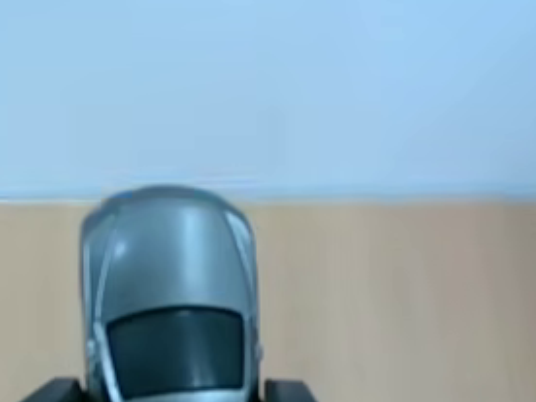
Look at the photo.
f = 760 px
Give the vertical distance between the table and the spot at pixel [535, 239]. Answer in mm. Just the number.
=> 0
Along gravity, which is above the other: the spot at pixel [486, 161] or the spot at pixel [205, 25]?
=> spot at pixel [205, 25]
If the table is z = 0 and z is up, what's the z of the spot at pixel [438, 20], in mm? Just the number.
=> 141
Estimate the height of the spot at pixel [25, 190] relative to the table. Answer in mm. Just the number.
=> 17
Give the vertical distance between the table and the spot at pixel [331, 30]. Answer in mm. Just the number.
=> 135
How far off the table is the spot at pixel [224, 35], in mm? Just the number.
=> 131
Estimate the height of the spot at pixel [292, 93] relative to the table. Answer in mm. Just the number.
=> 97
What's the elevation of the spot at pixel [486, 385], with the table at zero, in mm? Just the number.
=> 0
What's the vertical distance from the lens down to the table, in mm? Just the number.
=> 328
